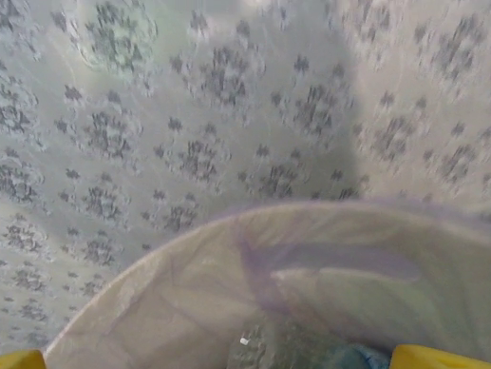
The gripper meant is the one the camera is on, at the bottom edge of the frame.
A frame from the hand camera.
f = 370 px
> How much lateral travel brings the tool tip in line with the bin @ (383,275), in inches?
right 3 inches
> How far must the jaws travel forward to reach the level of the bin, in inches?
4 inches
